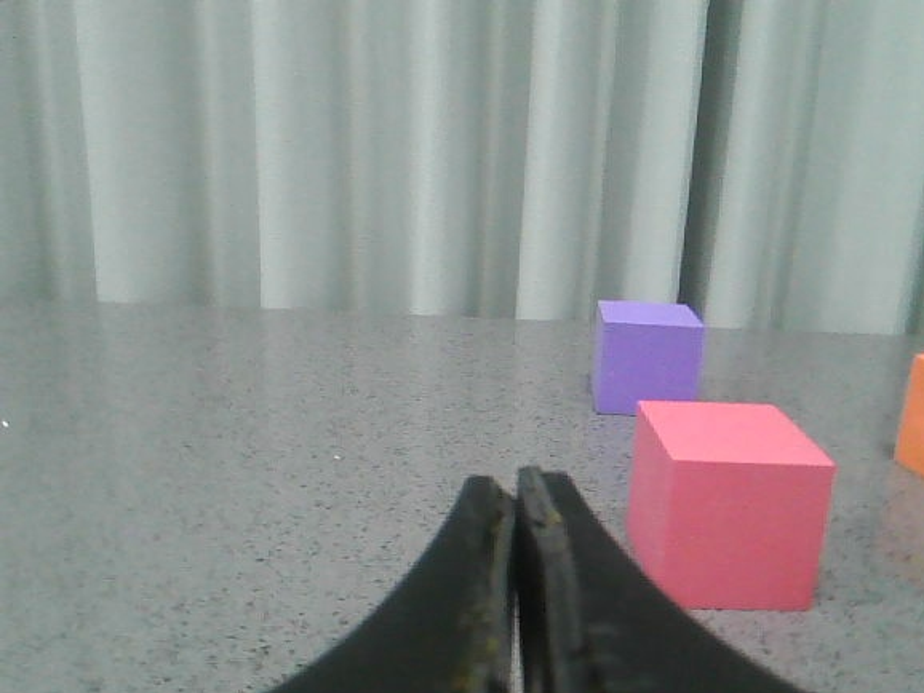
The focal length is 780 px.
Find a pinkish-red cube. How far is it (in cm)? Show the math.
Pixel: (729, 495)
Edge pixels: (727, 607), (735, 405)
Size in pixels = sqrt((735 - 727)**2 + (607 - 405)**2) = 202 px
Actual size ~ 8.1 cm
Depth = focal length * actual size / size in pixels = 780 * 8.1 / 202 = 31.3 cm
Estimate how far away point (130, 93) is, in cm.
65.5
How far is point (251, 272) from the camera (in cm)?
71.7
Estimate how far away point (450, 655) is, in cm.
7.0
